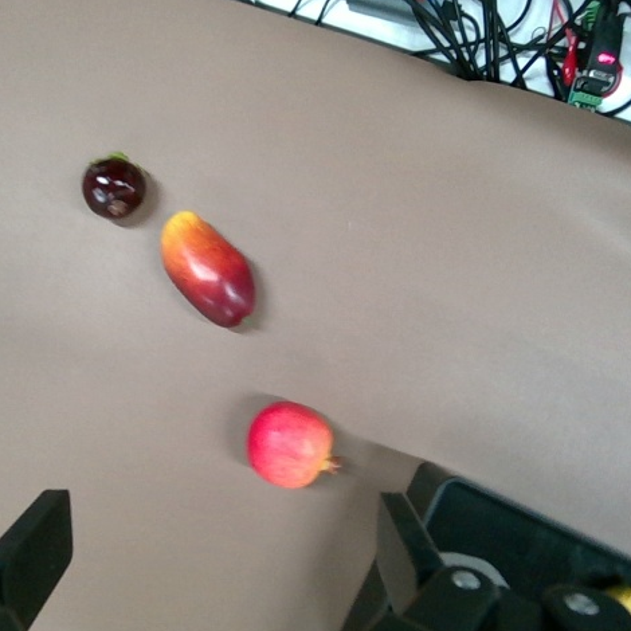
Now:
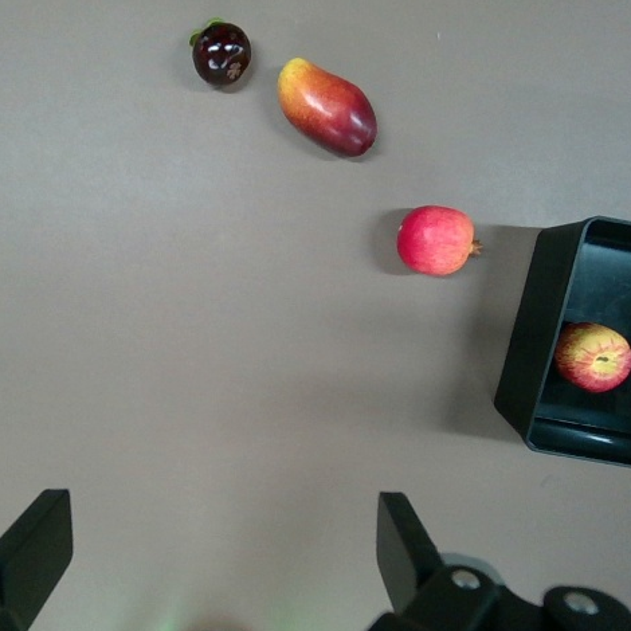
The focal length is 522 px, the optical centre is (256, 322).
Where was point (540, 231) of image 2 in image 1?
[421, 463]
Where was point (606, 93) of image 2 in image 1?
[520, 330]
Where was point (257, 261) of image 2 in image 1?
[102, 407]
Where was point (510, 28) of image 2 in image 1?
[427, 237]
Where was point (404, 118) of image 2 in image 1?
[295, 299]
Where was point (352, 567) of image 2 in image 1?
out of view
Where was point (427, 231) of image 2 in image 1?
[272, 435]
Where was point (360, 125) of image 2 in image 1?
[234, 297]
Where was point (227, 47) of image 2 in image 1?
[117, 183]
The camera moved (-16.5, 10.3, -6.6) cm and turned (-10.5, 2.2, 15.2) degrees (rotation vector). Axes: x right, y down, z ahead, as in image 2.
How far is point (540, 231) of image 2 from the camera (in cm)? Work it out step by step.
Match in image 1: (421, 463)
Lens distortion: small
Corrected for the turn = (421, 463) rotated by (10.5, -2.2, -15.2) degrees = (413, 321)
Parallax in x = 413 - 540 = -127 px
Pixels from centre = 413 - 256 = 157 px
Depth = (focal length * move right - pixels from centre * move ahead) / parallax = (522 * (-16.5) - 157 * (-6.6)) / (-127) = (-8613 - (-1036.2)) / (-127) = -7576.8 / (-127) = 59.7 cm
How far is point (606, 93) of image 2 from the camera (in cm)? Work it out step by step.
Match in image 1: (520, 330)
Lens distortion: small
Corrected for the turn = (520, 330) rotated by (10.5, -2.2, -15.2) degrees = (482, 167)
Parallax in x = 482 - 606 = -124 px
Pixels from centre = 482 - 256 = 226 px
Depth = (focal length * move right - pixels from centre * move ahead) / parallax = (522 * (-16.5) - 226 * (-6.6)) / (-124) = (-8613 - (-1491.6)) / (-124) = -7121.4 / (-124) = 57.4 cm
